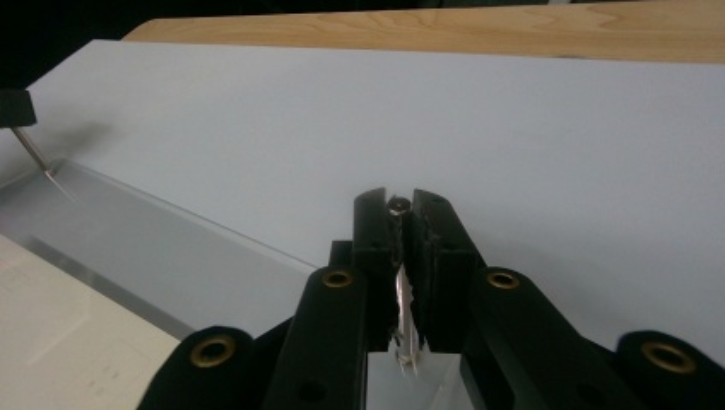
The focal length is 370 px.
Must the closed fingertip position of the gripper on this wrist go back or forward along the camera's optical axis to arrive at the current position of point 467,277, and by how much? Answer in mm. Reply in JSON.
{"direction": "back", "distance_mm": 36}

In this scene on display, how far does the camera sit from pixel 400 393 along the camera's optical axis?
0.105m

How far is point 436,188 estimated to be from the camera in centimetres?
17.2

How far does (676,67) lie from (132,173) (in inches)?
12.55

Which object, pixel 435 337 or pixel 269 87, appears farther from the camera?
pixel 269 87

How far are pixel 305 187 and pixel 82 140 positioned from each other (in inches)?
9.19

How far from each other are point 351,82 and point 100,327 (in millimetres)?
195

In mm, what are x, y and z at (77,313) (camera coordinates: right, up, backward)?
(-146, -56, -189)

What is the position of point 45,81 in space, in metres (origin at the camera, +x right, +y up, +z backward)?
(-0.365, 0.143, -0.426)

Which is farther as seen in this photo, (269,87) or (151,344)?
(269,87)

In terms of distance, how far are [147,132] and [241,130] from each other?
0.299ft

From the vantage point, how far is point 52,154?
12.06 inches

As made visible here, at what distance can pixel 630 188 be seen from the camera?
14.5cm

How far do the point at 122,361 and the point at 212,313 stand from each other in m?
0.046

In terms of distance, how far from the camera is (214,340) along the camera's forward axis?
60mm

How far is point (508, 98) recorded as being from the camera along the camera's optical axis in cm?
19.3

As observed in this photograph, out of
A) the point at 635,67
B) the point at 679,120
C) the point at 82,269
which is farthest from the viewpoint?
the point at 82,269

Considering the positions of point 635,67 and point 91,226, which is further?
point 91,226

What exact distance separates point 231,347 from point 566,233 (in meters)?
0.129

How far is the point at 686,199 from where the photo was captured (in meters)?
0.136

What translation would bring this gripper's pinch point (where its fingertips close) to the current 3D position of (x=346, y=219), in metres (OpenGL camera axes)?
(-0.016, -0.001, -0.063)

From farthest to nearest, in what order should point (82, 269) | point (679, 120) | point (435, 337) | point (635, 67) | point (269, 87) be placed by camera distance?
point (269, 87) > point (82, 269) > point (635, 67) > point (679, 120) > point (435, 337)

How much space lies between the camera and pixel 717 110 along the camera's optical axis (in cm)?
15.4

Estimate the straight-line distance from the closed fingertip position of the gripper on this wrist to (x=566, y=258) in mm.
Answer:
72

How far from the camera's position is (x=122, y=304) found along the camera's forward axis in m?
0.184

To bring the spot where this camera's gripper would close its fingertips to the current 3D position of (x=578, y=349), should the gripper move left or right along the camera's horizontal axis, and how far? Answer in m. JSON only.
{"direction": "right", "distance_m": 0.024}

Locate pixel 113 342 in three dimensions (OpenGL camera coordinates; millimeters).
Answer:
(-115, -64, -172)
